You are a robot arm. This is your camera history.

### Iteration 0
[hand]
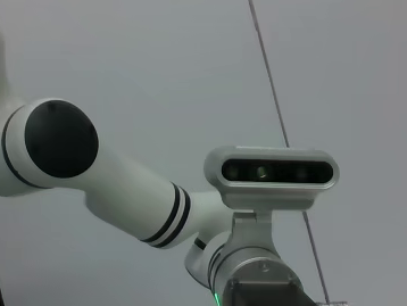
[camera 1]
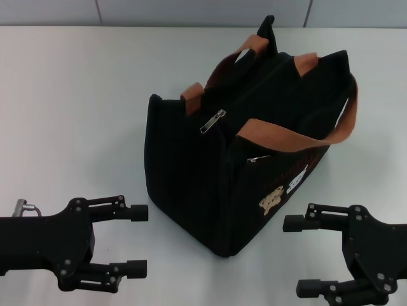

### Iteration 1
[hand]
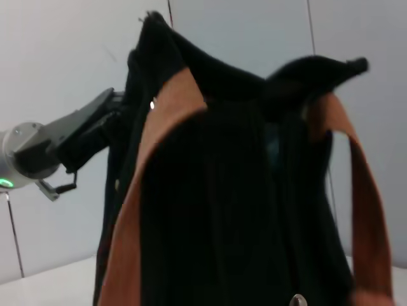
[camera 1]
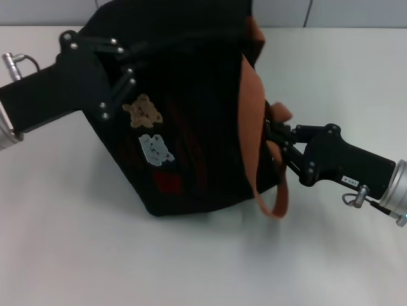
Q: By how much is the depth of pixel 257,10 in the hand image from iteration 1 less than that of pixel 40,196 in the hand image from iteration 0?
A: 16.7 cm.
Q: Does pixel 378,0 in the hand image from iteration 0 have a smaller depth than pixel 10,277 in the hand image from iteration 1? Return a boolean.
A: False
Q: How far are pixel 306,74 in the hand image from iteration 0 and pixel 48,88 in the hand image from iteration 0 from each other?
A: Approx. 31.5 cm.
